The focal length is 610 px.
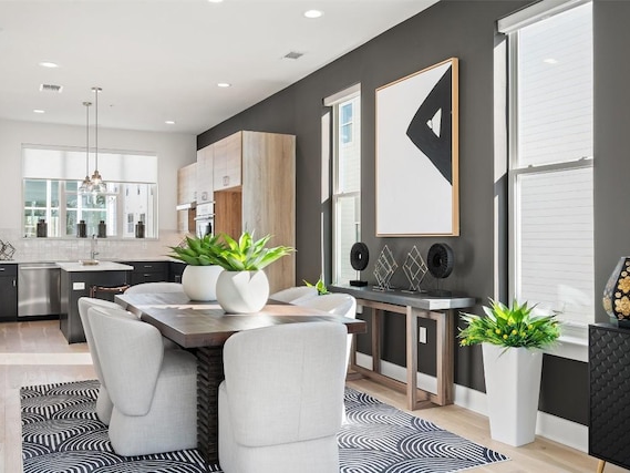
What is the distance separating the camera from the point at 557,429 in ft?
11.2

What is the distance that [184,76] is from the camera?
6247 mm

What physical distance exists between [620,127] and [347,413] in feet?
7.54

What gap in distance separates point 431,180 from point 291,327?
7.22ft

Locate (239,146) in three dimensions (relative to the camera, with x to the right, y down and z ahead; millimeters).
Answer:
(-771, -919, 6251)

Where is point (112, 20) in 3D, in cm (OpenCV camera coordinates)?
(-155, -165, 467)

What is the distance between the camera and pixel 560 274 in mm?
3553

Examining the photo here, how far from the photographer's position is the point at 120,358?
2.98 m

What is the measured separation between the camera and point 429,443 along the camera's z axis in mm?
3367

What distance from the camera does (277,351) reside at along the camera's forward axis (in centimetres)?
251

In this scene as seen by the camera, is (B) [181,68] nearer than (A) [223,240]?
Yes

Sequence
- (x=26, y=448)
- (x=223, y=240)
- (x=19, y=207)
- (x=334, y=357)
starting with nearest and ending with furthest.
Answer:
(x=334, y=357) < (x=26, y=448) < (x=223, y=240) < (x=19, y=207)

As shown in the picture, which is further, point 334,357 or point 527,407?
point 527,407

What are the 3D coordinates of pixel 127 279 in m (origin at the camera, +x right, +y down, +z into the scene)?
(-2.32, 0.54, 7.56)

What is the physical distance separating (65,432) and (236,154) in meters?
3.50

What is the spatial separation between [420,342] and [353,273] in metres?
1.21

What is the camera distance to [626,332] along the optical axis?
104 inches

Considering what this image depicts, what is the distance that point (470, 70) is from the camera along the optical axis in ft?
13.3

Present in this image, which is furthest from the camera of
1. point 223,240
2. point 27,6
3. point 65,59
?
point 223,240

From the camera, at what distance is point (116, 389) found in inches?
120

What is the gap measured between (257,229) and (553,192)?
11.0ft

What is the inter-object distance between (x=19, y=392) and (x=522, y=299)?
11.8 ft

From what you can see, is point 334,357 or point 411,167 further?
point 411,167
